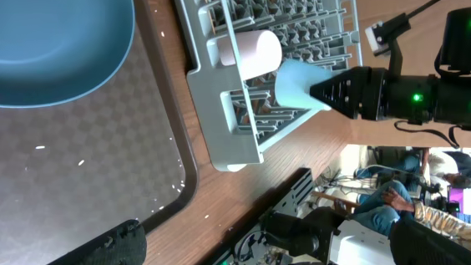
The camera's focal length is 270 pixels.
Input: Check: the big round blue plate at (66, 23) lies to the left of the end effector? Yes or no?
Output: yes
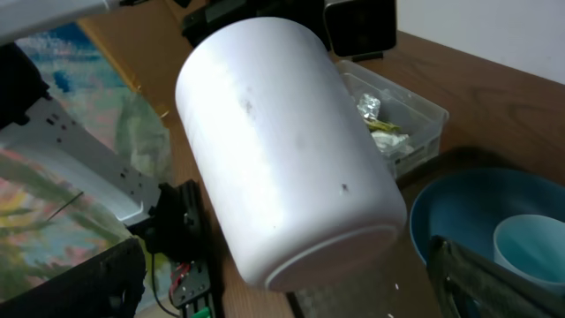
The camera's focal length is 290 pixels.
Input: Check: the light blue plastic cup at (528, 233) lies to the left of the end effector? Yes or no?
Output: no
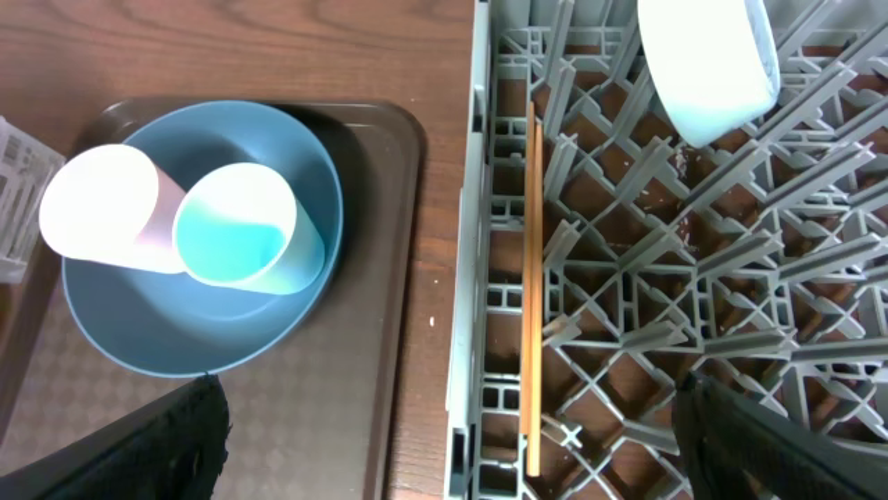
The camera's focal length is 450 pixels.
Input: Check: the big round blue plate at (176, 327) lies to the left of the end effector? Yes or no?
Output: yes
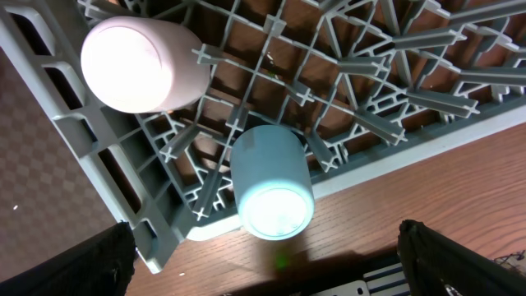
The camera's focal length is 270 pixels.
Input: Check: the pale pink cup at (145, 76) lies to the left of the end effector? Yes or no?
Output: yes
